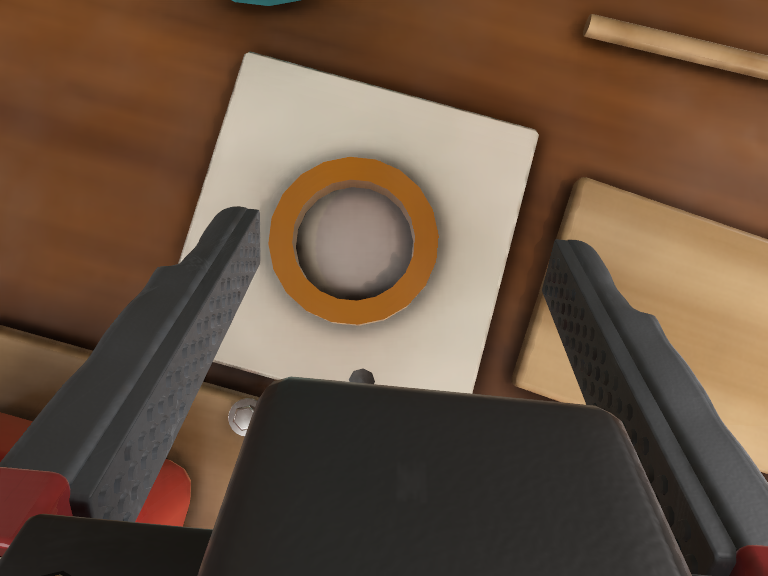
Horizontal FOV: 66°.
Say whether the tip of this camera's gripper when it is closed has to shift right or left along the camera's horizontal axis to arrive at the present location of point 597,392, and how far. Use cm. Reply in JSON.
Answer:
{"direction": "right", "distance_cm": 3.8}

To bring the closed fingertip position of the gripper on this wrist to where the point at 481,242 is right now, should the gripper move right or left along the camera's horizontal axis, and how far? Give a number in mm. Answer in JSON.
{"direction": "right", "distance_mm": 38}

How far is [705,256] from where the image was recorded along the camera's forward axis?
266mm

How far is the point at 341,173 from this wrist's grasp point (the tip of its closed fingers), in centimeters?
9.8

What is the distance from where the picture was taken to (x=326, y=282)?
26.2 cm

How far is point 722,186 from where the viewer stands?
28.2 cm

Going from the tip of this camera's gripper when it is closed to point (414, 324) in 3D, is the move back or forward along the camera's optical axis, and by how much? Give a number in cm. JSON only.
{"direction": "forward", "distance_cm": 9.3}

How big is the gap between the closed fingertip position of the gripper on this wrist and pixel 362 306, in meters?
0.084

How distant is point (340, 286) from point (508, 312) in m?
0.078

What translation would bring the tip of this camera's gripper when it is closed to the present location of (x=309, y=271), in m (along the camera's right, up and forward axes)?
(-0.039, -0.003, 0.094)

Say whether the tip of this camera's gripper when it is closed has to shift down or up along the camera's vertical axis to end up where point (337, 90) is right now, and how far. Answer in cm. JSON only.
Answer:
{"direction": "up", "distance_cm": 7.9}

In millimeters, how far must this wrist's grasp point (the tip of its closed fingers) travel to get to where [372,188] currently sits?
102

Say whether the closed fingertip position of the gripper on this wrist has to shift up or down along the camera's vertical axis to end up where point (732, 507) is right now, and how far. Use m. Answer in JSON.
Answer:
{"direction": "down", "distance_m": 0.041}

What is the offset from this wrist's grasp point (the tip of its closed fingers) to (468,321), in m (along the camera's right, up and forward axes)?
(0.031, -0.025, 0.093)

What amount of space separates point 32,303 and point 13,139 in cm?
7.8

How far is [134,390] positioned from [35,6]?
273 millimetres

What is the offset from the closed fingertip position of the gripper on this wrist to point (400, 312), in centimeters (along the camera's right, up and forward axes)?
(0.1, -2.1, 9.3)

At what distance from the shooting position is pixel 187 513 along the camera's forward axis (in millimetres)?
249

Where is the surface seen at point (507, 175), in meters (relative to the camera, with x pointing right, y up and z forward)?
(0.056, 0.051, 0.268)

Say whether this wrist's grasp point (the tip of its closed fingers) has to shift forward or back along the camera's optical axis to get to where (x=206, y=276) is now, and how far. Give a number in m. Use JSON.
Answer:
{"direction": "back", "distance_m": 0.040}
